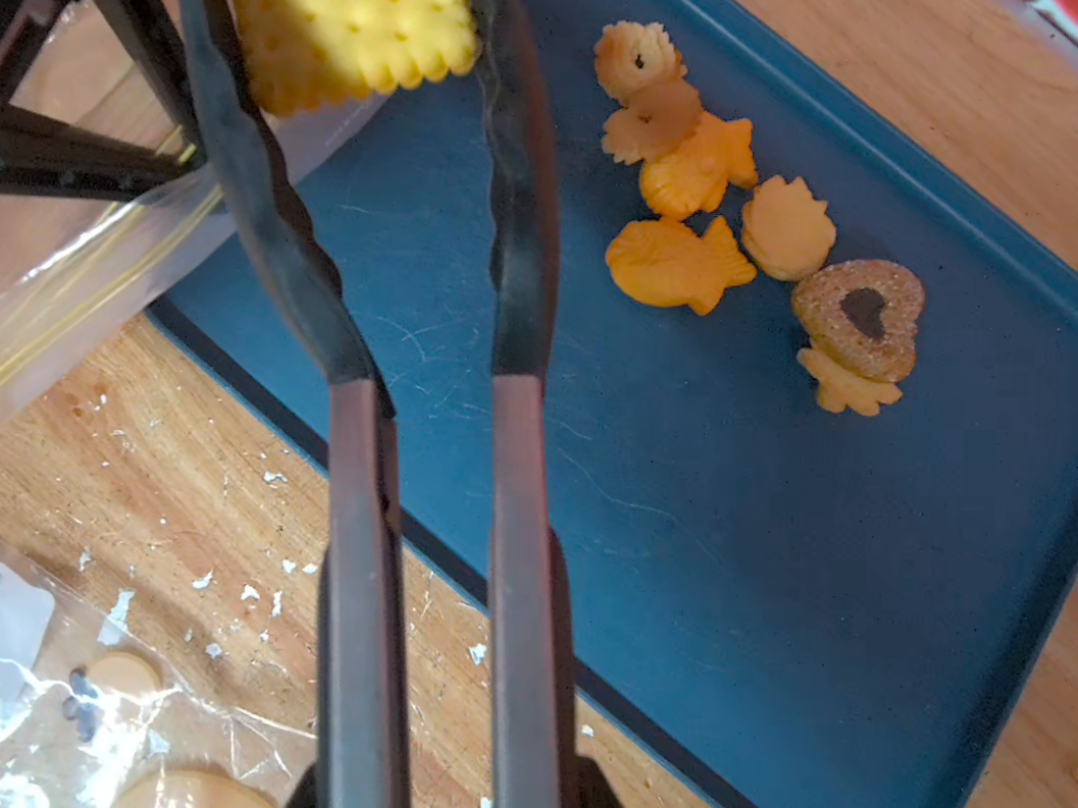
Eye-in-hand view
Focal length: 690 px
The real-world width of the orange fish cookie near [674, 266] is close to 3.3 centimeters.
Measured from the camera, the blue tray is 28.1 centimeters away.
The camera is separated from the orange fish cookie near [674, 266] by 27.8 centimeters.
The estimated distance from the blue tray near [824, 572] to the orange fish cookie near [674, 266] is 13.2 centimeters.
